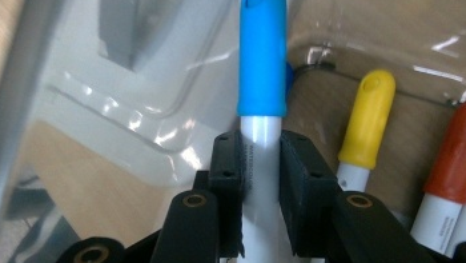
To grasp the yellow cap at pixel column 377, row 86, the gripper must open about 1.6 centimeters.
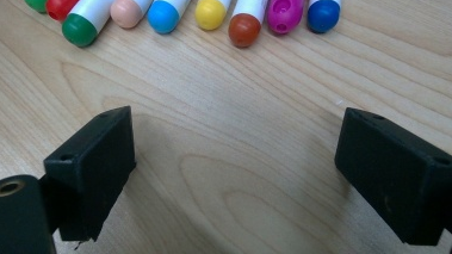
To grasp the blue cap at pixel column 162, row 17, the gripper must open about 1.4 centimeters.
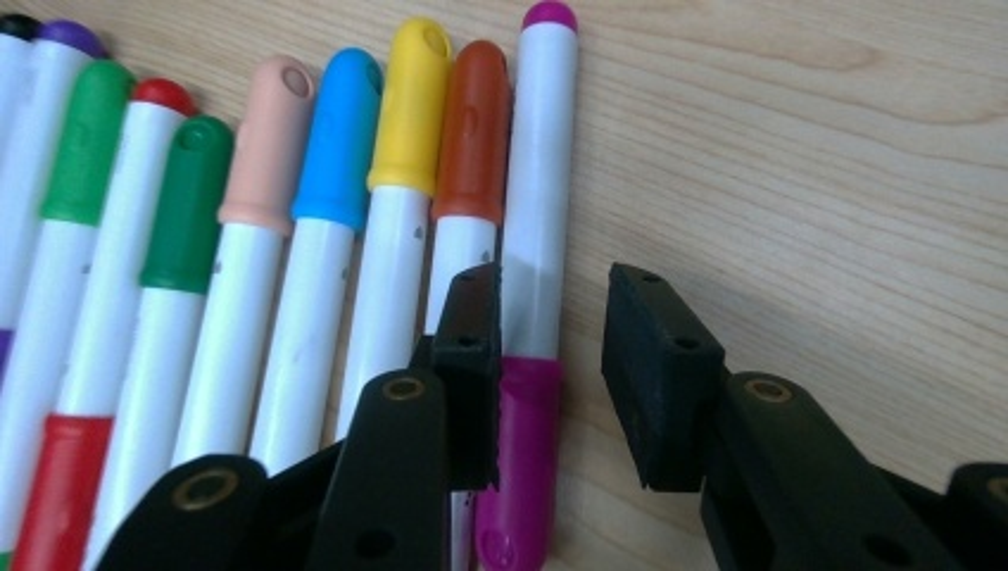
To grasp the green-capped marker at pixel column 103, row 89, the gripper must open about 1.3 centimeters.
